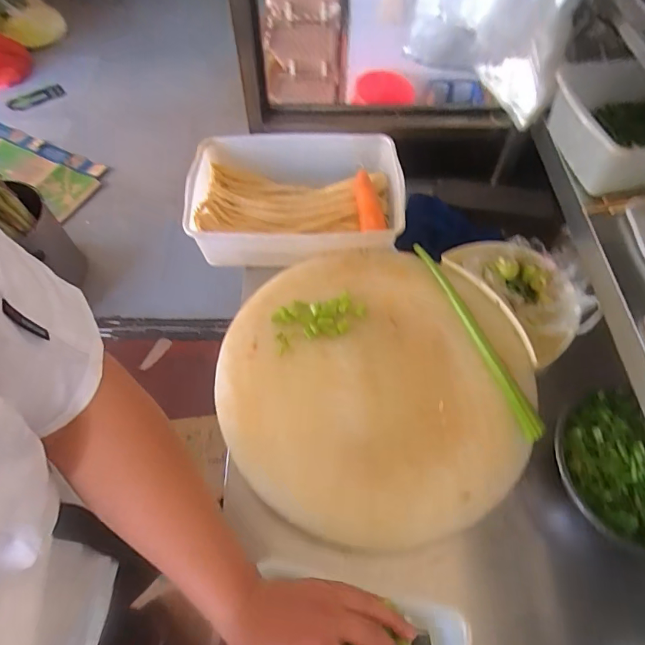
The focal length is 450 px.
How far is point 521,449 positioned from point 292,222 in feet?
1.76

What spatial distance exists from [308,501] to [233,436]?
0.14 meters

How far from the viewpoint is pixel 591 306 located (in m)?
0.69

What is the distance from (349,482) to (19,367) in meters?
0.45

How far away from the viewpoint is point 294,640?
1.320 feet

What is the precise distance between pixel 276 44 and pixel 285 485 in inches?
95.74

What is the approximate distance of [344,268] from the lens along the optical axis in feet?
2.56

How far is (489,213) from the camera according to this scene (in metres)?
0.91

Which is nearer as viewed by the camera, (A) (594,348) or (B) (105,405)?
(B) (105,405)

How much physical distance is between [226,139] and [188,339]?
96.6 centimetres

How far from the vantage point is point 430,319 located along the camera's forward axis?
73.4 cm

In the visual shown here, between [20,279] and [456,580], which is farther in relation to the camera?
[456,580]

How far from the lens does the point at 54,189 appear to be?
2.04 meters

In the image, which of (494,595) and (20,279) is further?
(494,595)

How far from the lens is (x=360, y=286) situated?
768mm

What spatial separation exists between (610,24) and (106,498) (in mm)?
1000

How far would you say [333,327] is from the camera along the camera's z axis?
70.3 cm

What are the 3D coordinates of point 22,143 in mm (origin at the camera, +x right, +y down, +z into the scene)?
(-1484, -886, 2231)

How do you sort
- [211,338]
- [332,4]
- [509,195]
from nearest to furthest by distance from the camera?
[509,195] < [211,338] < [332,4]

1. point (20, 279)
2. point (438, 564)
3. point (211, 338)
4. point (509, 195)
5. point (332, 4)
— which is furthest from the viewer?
point (332, 4)

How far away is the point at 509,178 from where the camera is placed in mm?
959

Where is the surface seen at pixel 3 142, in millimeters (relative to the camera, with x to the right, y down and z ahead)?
(-1558, -881, 2203)

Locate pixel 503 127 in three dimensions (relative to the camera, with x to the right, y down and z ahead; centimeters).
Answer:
(37.6, -40.5, 94.2)
